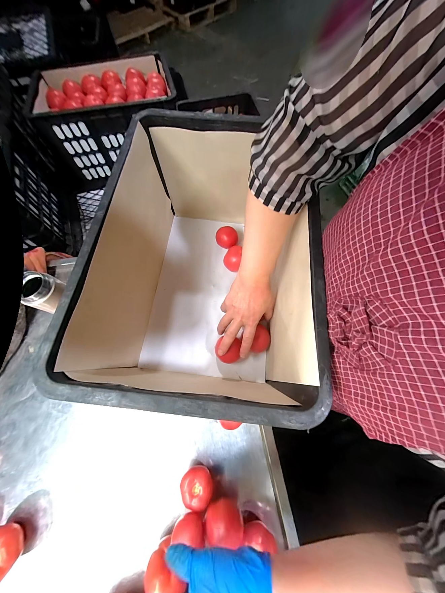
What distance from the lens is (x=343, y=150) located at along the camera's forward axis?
0.216 m

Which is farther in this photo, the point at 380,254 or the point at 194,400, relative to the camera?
the point at 194,400

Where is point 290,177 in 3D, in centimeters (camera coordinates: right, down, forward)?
(8.7, -15.2, 25.5)

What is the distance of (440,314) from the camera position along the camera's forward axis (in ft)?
0.444

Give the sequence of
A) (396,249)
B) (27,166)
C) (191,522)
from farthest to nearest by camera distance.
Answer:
(27,166)
(191,522)
(396,249)

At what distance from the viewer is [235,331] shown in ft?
1.295

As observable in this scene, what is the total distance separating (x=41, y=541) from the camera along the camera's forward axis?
373 mm

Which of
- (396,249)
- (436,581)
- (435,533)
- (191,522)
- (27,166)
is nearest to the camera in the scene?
(396,249)

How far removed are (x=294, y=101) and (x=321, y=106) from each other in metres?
0.037

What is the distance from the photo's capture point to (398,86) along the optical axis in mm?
161

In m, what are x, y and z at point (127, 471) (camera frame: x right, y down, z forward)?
(-0.211, 0.391, 0.444)

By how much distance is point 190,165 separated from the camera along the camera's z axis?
45.5cm

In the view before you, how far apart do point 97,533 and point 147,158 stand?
0.770 m

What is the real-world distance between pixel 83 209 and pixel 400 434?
3.629 feet

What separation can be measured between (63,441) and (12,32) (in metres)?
1.627

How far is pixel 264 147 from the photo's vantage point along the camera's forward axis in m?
0.266

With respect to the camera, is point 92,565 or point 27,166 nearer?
point 92,565

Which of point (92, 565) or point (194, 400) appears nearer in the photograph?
point (194, 400)

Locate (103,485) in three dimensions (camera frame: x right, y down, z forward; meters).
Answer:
(-0.253, 0.401, 0.423)

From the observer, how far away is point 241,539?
329mm

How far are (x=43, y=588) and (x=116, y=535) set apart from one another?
0.122 meters

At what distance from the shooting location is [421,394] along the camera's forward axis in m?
0.149

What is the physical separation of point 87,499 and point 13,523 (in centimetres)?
11.7
